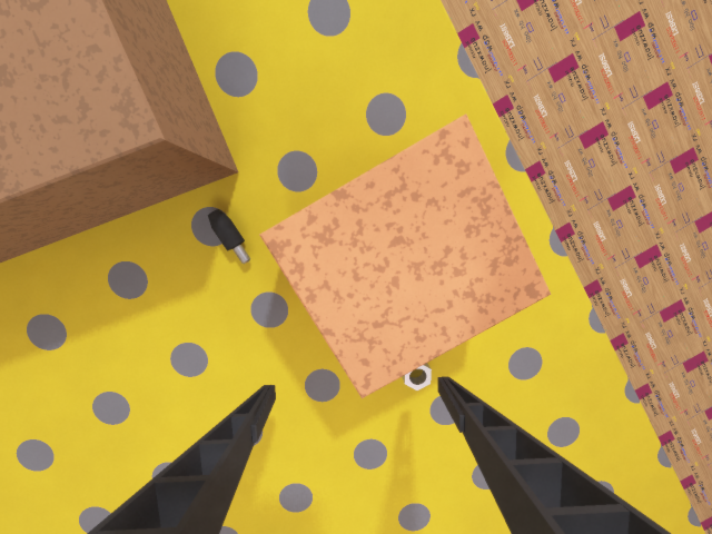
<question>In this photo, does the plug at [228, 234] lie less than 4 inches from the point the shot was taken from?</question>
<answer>no</answer>
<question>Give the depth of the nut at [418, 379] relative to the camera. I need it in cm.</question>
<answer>19.4 centimetres</answer>
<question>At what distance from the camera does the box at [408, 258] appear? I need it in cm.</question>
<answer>11.7 centimetres</answer>
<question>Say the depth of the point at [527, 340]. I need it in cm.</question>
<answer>19.7 centimetres</answer>
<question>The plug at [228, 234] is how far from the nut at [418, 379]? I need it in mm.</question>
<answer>142 millimetres</answer>
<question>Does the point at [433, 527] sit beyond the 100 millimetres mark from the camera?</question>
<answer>yes</answer>
